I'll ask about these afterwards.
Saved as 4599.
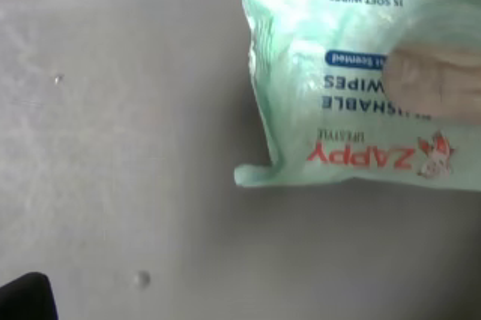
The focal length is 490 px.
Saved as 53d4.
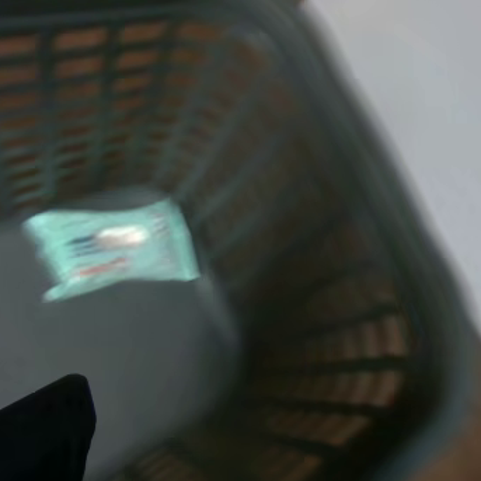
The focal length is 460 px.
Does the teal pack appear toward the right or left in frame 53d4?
Left.
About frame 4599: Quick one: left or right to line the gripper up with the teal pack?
Right.
